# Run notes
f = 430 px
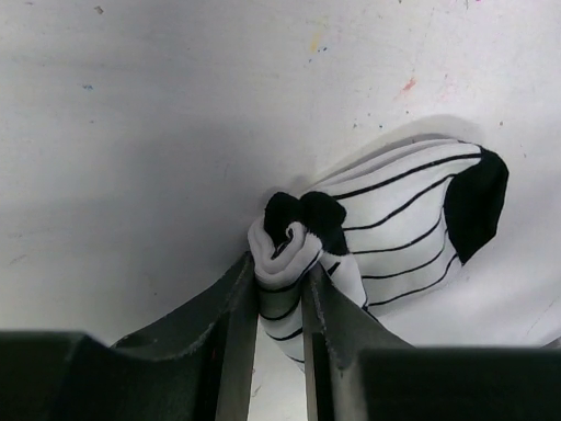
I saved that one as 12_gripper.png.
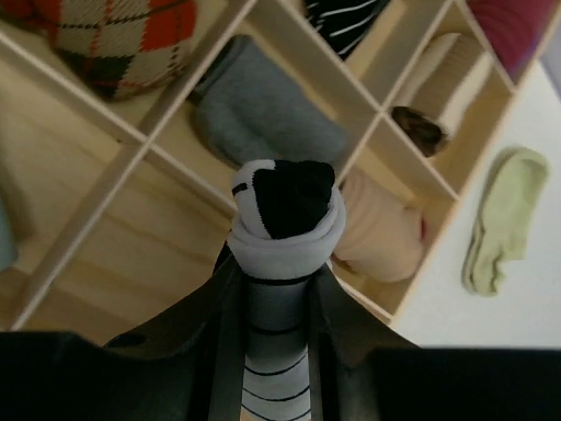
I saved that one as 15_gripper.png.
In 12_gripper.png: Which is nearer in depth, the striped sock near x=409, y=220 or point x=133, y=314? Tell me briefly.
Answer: Point x=133, y=314, I think.
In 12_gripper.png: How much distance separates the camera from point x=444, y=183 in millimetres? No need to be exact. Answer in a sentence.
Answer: It's about 177 mm away.
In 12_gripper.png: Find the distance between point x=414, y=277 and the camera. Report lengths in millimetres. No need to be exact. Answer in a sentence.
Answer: It's about 190 mm away.
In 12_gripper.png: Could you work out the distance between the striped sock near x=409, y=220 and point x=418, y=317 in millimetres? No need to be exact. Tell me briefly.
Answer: About 96 mm apart.
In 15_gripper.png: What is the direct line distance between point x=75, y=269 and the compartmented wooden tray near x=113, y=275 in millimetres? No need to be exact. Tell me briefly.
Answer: Estimated: 22 mm.
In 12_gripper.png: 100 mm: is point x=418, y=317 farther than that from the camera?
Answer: yes
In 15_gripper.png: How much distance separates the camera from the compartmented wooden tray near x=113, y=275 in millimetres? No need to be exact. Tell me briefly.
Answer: 260 mm, roughly.
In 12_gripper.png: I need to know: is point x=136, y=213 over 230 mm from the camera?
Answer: no
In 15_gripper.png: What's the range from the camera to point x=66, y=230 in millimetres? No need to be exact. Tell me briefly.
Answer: Depth: 235 mm.
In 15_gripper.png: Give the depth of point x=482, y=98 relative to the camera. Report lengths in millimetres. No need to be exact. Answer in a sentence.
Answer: I'd estimate 369 mm.
